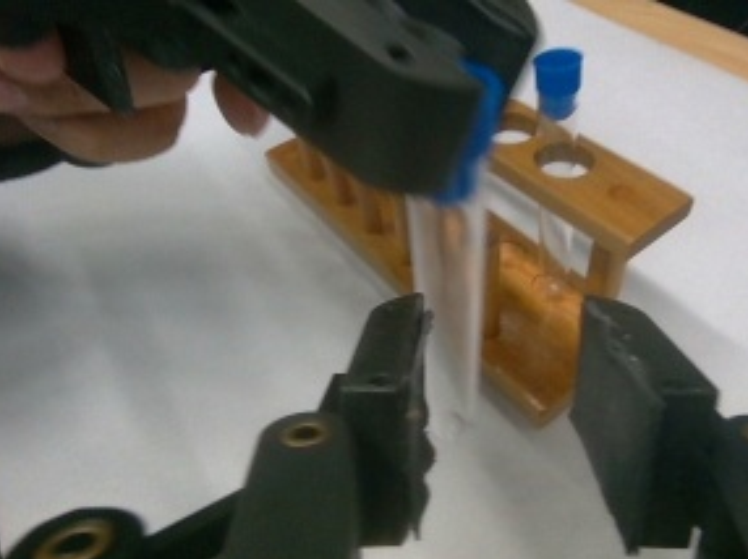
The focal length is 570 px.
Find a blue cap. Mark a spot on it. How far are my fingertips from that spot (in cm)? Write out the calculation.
Where the fingertips would meet: at (491, 345), depth ~ 11.2 cm
Blue cap: at (555, 63), depth ~ 18.8 cm
Ahead = object depth - fingertip depth = 18.8 - 11.2 = 7.6 cm
Right of the fingertips ~ 2.7 cm
Down from the fingertips ~ -8.9 cm
Distance = sqrt(ahead**2 + right**2 + down**2) = sqrt(7.6**2 + 2.7**2 + (-8.9)**2) = 12.0 cm
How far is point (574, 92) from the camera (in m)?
0.194
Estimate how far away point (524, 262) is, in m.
0.278
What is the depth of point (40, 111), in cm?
13.3
